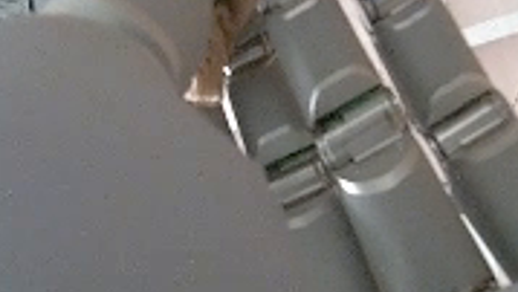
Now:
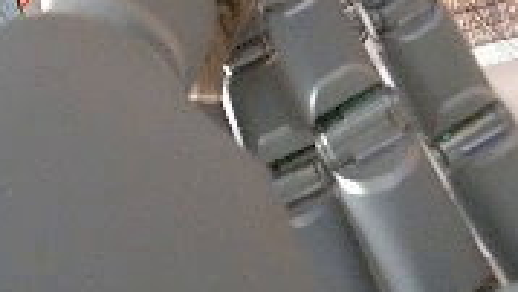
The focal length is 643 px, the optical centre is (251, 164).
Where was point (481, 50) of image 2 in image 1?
out of view
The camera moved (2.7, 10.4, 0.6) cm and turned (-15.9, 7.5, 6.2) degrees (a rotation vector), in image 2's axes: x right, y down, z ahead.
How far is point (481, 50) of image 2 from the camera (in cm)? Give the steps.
Match in image 1: out of view, so can't triangulate
Estimated depth ≈ 67.6 cm
